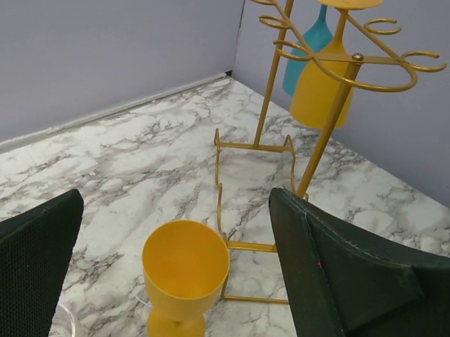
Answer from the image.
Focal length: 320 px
Operator: If someone accidentally deleted half the image and the curled hook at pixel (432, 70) survived, which half went, right or left?
Robot: left
Operator: Moving sideways at a steady speed, the curled hook would exit the picture slowest by heading which way, left or right?
Robot: left
Operator: For an observer way out past the base disc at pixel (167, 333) and the curled hook, facing the camera, which would be the foreground object, the base disc or the curled hook?
Robot: the base disc
Operator: If the picture were flipped upside down, would the curled hook be above the base disc?
Robot: no
Operator: Compared with the base disc, does the curled hook have more room between it and the photo's bottom edge?
Robot: yes
